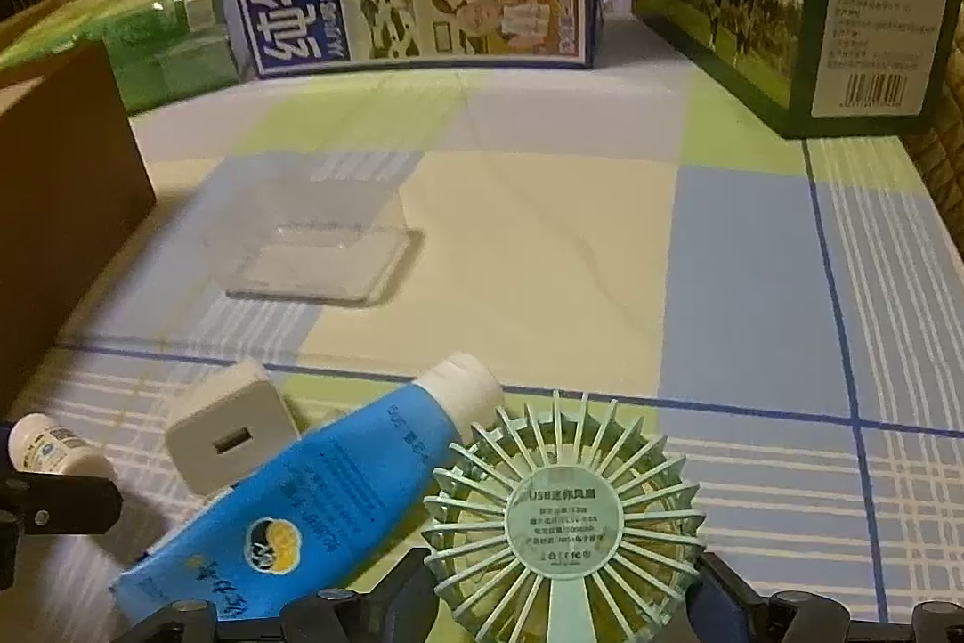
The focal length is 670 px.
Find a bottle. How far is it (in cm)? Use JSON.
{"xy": [300, 523], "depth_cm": 19.1}
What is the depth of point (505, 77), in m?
0.44
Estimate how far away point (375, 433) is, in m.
0.20
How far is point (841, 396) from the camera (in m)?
0.24
